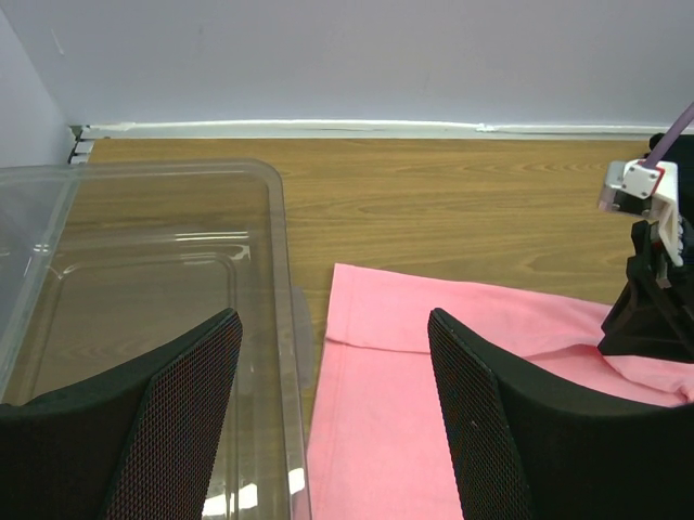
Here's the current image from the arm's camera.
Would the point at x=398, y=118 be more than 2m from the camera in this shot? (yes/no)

no

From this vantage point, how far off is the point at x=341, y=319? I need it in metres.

~0.454m

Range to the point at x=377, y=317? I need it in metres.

~0.458m

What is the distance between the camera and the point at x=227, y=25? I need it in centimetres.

~52.3cm

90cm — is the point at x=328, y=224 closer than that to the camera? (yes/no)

yes

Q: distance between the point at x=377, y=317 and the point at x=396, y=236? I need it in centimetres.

~11.8cm

